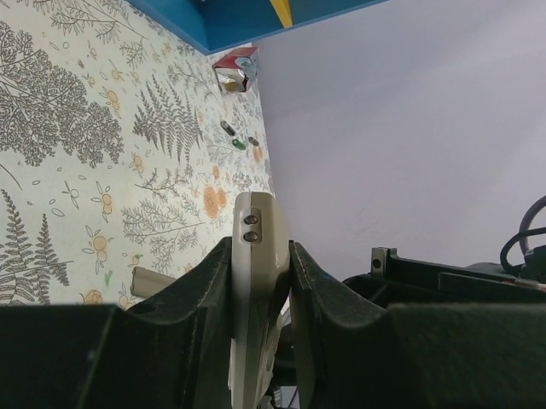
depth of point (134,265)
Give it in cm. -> Estimated at 28.5 centimetres.
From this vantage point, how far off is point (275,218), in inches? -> The depth is 4.9 inches.
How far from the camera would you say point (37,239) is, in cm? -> Around 20.4 centimetres.
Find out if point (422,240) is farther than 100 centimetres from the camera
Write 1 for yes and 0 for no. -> 0
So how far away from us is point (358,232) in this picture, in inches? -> Somewhere near 31.8 inches.
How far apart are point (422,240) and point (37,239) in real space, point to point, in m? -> Just about 0.757 metres.
